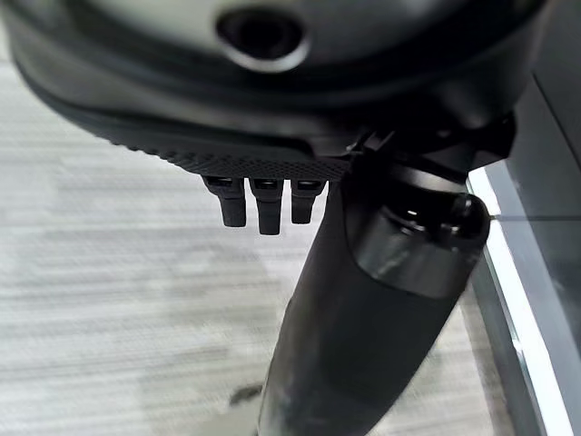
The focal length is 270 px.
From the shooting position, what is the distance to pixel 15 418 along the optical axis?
45.5 cm

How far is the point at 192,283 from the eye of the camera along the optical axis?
577 mm

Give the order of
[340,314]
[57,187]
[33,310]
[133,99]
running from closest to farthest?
[133,99]
[340,314]
[33,310]
[57,187]

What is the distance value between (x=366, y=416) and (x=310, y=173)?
0.248 feet

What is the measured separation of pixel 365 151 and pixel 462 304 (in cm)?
72.4

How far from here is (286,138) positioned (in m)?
0.06

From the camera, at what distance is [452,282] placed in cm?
6.1

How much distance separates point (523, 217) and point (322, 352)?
26.37 inches

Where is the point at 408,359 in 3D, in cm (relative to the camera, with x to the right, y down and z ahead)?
(2.8, 3.4, 7.2)

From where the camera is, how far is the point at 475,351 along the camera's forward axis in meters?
0.63

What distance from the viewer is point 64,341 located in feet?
1.67

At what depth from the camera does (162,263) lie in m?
0.58

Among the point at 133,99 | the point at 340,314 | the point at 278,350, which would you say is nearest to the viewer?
the point at 133,99

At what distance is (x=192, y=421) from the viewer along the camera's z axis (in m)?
0.50

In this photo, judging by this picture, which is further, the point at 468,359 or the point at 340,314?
the point at 468,359

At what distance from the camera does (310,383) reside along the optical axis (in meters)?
0.08

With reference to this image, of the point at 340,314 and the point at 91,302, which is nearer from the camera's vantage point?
the point at 340,314

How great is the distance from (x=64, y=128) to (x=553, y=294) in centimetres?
111.8

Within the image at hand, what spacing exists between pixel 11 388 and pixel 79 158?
0.47 metres

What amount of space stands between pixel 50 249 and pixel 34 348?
189 millimetres

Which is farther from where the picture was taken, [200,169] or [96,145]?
[96,145]

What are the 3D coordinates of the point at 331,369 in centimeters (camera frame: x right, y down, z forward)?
(0.8, 4.0, 7.8)

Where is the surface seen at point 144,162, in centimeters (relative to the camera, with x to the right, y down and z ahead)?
(-37.8, -15.8, 65.5)
